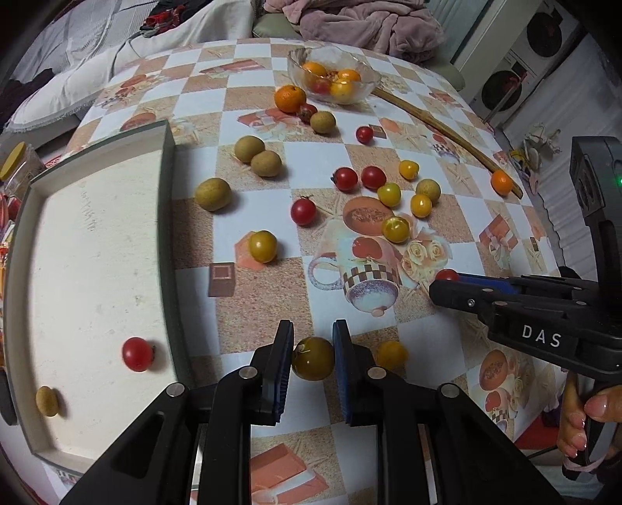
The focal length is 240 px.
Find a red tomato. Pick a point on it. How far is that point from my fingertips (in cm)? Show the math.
Where the fingertips would meet: pixel (312, 327), depth ≈ 13.1 cm
Red tomato: pixel (372, 178), depth ≈ 20.2 cm
Forward = object depth - fingertip depth = 20.2 - 13.1 = 7.1 cm
Right of the fingertips ≈ 5.4 cm
Down from the fingertips ≈ -11.4 cm
Total distance = √(forward² + right² + down²) = √(7.1² + 5.4² + (-11.4)²) = 14.5 cm
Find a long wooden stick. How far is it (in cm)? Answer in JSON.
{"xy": [422, 114], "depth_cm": 28.9}
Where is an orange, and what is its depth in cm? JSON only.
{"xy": [290, 97], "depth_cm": 21.5}
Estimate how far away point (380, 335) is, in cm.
17.0
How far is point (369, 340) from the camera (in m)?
0.167
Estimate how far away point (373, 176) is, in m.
0.201
